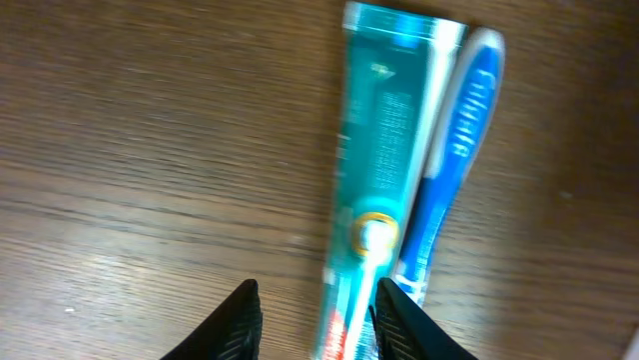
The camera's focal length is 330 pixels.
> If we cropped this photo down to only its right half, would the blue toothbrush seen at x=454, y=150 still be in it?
yes
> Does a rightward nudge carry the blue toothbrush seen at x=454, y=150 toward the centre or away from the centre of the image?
away from the centre
